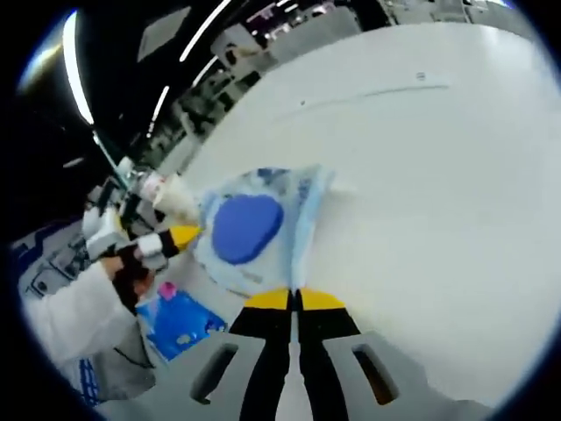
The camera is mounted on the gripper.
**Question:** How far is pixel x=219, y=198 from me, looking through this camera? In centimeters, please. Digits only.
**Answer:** 24.4

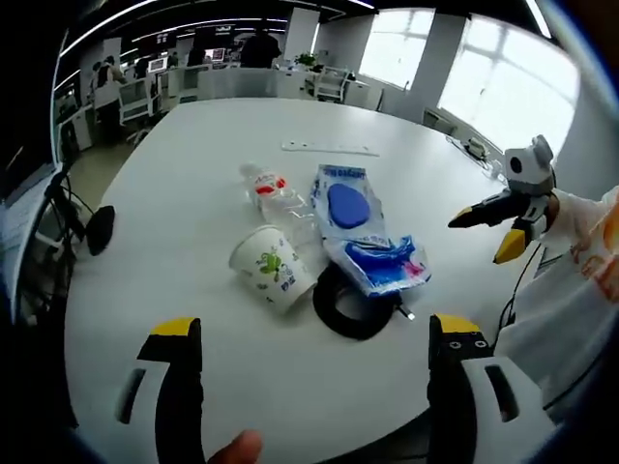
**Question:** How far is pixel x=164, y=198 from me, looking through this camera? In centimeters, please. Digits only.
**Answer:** 29.3

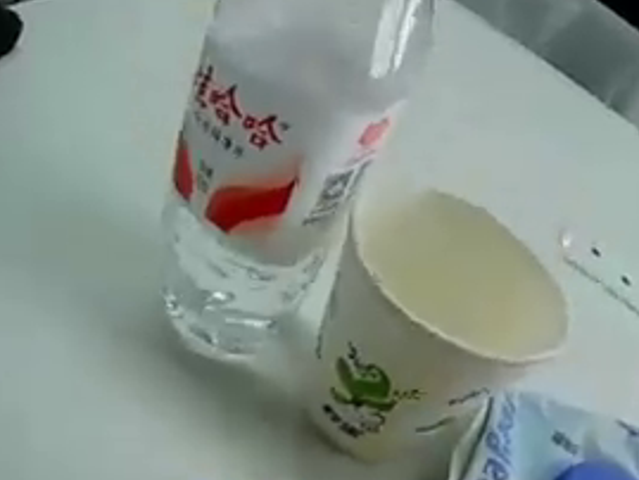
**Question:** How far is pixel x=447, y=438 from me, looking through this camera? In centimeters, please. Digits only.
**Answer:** 18.9

